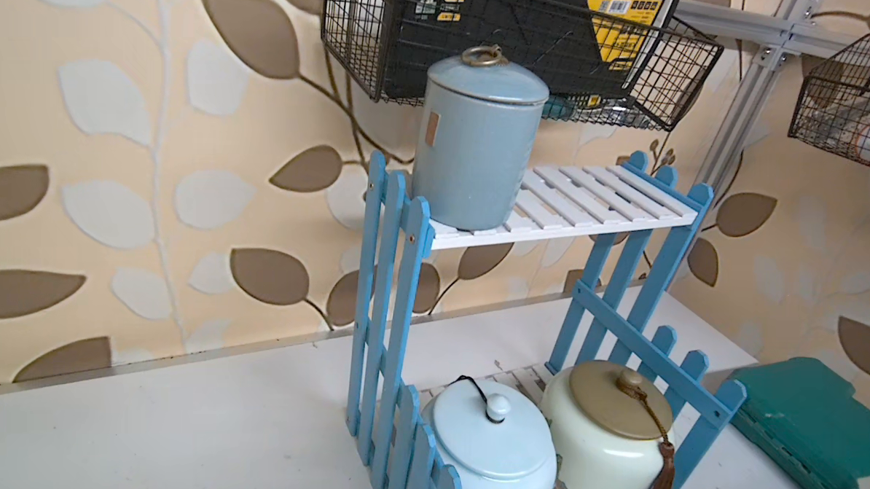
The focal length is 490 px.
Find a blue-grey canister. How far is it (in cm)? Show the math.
Position in the image: (483, 106)
Edge pixels: (422, 120), (530, 153)
Size in the image = √((530 − 422)² + (153 − 120)²) = 113 px
Real size ≈ 7.3 cm
Distance = focal length × real size / size in the image = 490 × 7.3 / 113 = 31.7 cm
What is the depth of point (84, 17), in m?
0.40
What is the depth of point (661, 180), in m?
0.48
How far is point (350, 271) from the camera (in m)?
0.66
